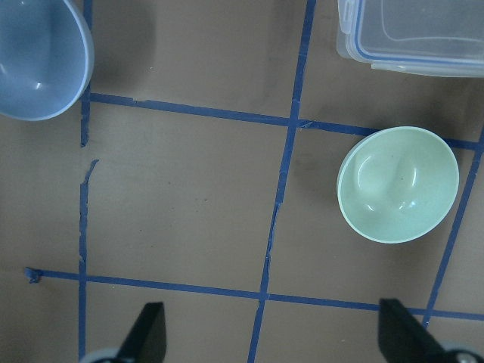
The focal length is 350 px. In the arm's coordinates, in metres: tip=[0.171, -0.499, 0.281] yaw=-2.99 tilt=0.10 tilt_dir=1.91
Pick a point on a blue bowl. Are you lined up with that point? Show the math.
Blue bowl: pixel (46, 39)
Going straight down, the gripper lands at: (249, 180)
Error right in the image ≈ -0.223 m
Error up in the image ≈ 0.170 m
Image right, in the arm's axes = (cos(yaw), sin(yaw)) = (cos(-2.99), sin(-2.99)) = (-0.989, -0.151)
Image up, in the arm's axes = (-sin(yaw), cos(yaw)) = (0.151, -0.989)
Move = error right × image right + error up × image up = -0.223 × (-0.989, -0.151) + 0.170 × (0.151, -0.989) = (0.246, -0.134) m
Goal = tip + move = (0.171, -0.499) + (0.246, -0.134) = (0.417, -0.633) m
Distance to move = √(0.246² + (-0.134)²) = 0.280 m
Lined up (within 0.02 m)? 0.280 ≥ 0.02, so no
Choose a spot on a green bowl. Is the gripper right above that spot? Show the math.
Green bowl: pixel (397, 187)
Going straight down, the gripper lands at: (249, 180)
Error right in the image ≈ 0.185 m
Error up in the image ≈ -0.012 m
Image right, in the arm's axes = (cos(yaw), sin(yaw)) = (cos(-2.99), sin(-2.99)) = (-0.989, -0.151)
Image up, in the arm's axes = (-sin(yaw), cos(yaw)) = (0.151, -0.989)
Move = error right × image right + error up × image up = 0.185 × (-0.989, -0.151) + (-0.012) × (0.151, -0.989) = (-0.185, -0.016) m
Goal = tip + move = (0.171, -0.499) + (-0.185, -0.016) = (-0.014, -0.515) m
Distance to move = √((-0.185)² + (-0.016)²) = 0.186 m
Lined up (within 0.02 m)? 0.186 ≥ 0.02, so no
